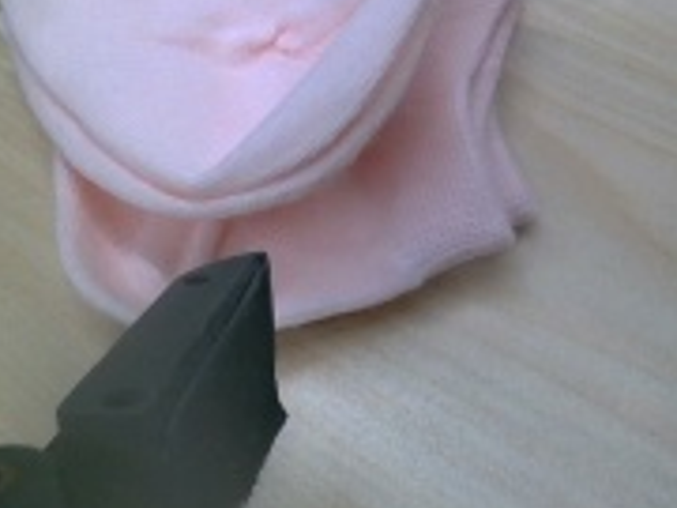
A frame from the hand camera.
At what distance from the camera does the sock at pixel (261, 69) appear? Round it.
0.15 meters
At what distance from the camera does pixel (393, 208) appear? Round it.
0.14 meters
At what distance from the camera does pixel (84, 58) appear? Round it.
0.14 meters
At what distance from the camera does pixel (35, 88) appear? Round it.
0.15 meters
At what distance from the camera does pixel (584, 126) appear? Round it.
0.15 meters
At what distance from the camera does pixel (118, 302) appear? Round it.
0.13 meters
